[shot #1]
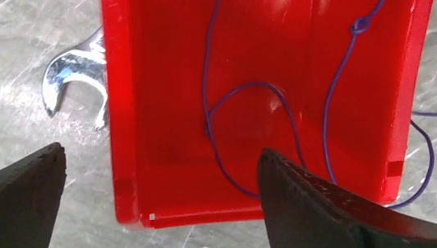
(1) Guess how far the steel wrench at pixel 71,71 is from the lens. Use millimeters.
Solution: 195 millimeters
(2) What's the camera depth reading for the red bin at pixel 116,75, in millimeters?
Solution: 130 millimeters
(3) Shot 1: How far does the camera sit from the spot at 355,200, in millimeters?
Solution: 95 millimeters
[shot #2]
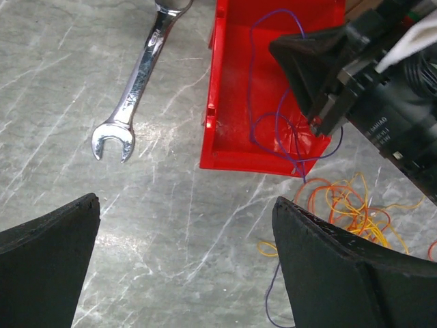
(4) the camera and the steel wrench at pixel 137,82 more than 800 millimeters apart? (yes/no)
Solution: No
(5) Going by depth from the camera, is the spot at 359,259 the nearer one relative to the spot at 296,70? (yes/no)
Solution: Yes
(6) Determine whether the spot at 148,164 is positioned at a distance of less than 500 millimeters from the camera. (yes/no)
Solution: Yes
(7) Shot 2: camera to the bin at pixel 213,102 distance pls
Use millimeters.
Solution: 270 millimeters
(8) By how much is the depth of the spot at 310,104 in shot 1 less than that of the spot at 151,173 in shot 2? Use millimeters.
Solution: 124 millimeters
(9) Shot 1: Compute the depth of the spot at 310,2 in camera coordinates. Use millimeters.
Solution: 207 millimeters
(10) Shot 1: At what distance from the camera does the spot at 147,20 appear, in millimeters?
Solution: 195 millimeters
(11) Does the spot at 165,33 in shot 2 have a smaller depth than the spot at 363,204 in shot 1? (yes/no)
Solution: No
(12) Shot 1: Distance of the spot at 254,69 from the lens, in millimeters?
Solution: 214 millimeters
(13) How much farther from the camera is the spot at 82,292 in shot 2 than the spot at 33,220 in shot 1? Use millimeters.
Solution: 233 millimeters
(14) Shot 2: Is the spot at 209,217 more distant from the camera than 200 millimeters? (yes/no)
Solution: Yes
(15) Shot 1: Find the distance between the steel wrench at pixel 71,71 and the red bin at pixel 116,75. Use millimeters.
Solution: 81 millimeters
